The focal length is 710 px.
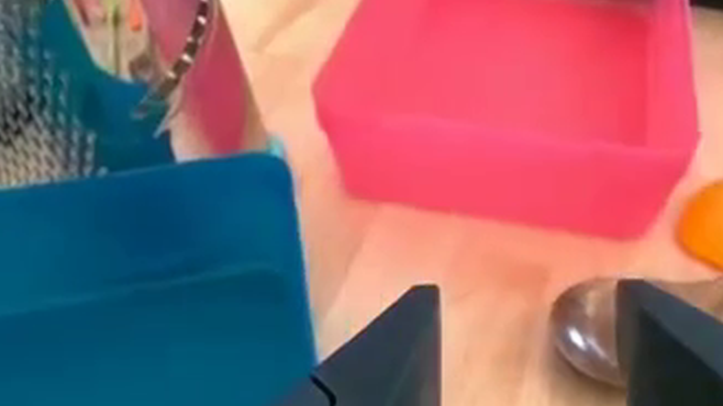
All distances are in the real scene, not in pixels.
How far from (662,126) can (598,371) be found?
159 millimetres

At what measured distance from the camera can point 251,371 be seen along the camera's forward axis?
31.9 centimetres

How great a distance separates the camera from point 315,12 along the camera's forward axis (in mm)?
527

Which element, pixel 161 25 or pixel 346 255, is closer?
pixel 161 25

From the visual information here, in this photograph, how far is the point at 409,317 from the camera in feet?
0.300

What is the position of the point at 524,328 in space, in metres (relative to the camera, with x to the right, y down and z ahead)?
(0.075, 0.058, 0.323)

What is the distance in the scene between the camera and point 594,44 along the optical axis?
1.565 feet

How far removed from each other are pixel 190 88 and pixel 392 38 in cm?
17.0

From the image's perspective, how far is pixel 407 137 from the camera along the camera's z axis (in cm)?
34.8

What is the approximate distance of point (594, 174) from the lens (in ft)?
1.058

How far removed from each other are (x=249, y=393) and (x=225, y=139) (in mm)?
124

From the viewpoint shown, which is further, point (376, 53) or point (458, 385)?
point (376, 53)

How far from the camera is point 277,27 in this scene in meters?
0.515

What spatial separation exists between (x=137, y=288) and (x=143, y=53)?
113 mm

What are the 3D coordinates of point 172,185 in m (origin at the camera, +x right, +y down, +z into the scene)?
(-0.080, -0.008, 0.321)

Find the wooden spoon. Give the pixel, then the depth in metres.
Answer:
[585,325], 0.301 metres

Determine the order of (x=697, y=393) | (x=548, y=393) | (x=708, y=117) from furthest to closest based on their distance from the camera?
(x=708, y=117), (x=548, y=393), (x=697, y=393)

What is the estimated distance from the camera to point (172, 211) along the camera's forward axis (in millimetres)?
330
